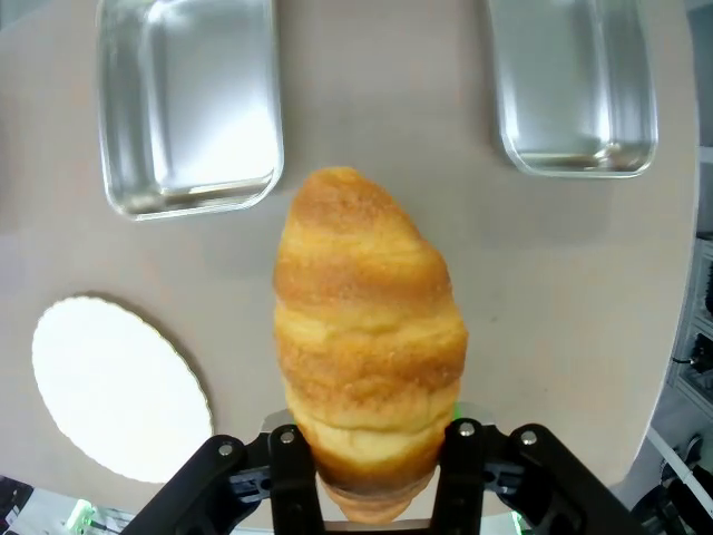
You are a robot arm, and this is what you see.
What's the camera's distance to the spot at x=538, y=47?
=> around 25.4 centimetres
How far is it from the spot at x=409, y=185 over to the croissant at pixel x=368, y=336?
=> around 21.5 centimetres
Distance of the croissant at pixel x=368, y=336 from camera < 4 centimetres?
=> no
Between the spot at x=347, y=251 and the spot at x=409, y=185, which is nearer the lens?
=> the spot at x=347, y=251
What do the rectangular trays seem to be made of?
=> shiny metal
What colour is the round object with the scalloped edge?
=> white
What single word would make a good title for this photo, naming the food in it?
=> Croissant
